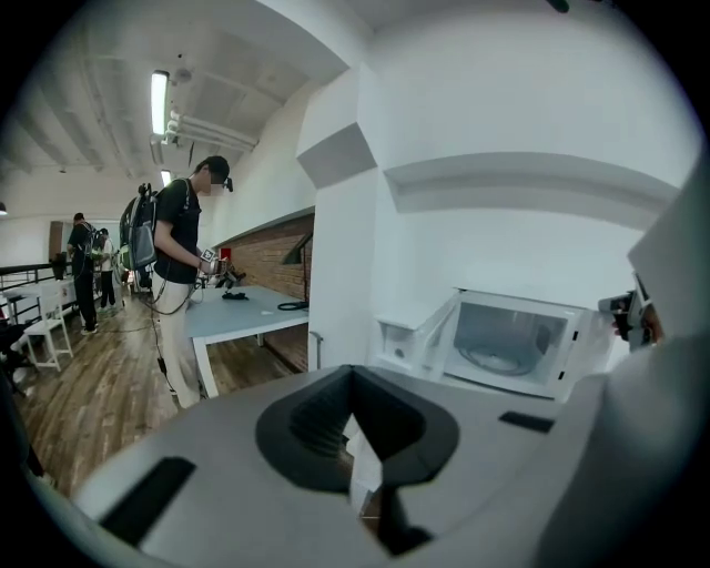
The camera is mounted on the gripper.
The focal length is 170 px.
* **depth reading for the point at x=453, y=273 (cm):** 64.0
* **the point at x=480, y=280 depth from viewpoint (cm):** 57.1
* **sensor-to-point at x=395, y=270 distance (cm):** 80.4
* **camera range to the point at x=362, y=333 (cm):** 70.9
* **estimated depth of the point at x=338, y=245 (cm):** 77.9
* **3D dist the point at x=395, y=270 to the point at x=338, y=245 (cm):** 29.9
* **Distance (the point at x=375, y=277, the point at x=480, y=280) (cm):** 43.0
